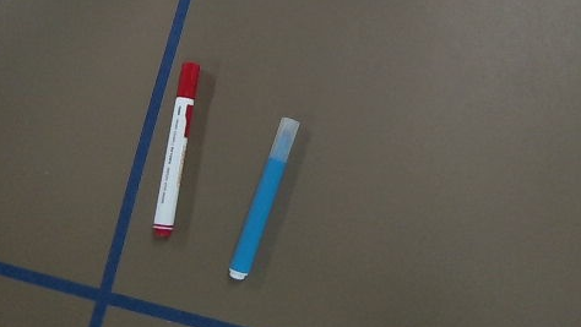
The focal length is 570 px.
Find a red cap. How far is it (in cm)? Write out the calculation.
Location: (189, 71)
Endpoints: (185, 97), (191, 62)
Size in the image = sqrt((191 - 185)**2 + (97 - 62)**2) = 36 px
True size ~ 2.9 cm
Distance from the camera = focal length * true size / size in the image = 570 * 2.9 / 36 = 45.9 cm
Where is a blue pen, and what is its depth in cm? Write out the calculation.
Location: (249, 240)
Endpoints: (236, 278), (290, 119)
Size in the image = sqrt((290 - 236)**2 + (278 - 119)**2) = 168 px
True size ~ 13.1 cm
Distance from the camera = focal length * true size / size in the image = 570 * 13.1 / 168 = 44.4 cm
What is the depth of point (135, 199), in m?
0.462
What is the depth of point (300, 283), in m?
0.444
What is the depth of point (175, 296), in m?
0.446
